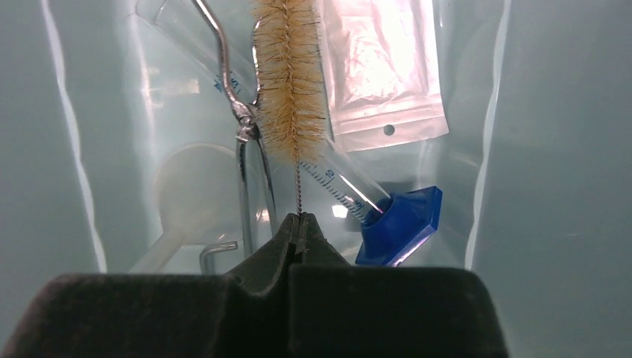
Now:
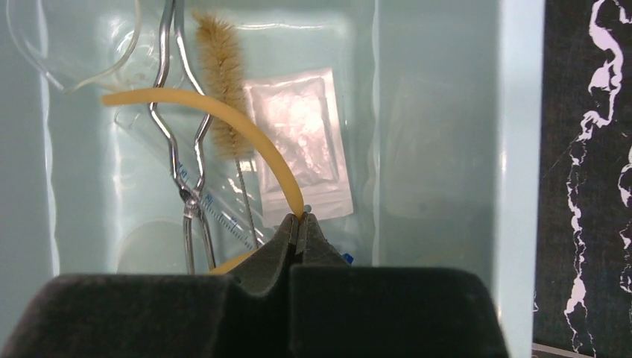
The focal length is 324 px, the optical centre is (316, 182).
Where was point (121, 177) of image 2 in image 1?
[150, 89]
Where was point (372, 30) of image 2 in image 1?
out of view
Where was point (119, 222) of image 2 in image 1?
[153, 148]
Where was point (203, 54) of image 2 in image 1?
out of view
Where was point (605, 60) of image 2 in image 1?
out of view
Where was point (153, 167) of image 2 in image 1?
[190, 76]
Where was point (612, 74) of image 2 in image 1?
out of view
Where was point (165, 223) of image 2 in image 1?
[210, 148]
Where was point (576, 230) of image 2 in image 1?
out of view
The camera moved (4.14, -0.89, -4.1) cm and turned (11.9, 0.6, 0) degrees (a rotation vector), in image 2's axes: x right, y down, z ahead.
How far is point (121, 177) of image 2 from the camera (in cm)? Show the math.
In image 1: (150, 89)
Lens distortion: small
Corrected for the turn = (150, 89) rotated by (-11.9, -0.6, 0) degrees = (152, 158)
Parallax in x = 152 − 121 = 31 px
Pixels from centre = 152 − 316 = -164 px
Depth = (focal length × move right − pixels from centre × move ahead) ÷ parallax = (324 × 4.14 − (-164) × (-4.1)) ÷ 31 = (1341.36 − 672.4) ÷ 31 = 668.96 ÷ 31 = 21.6 cm
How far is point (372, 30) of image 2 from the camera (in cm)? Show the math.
In image 1: out of view, so can't triangulate
Depth by eye ≈ 19.0 cm
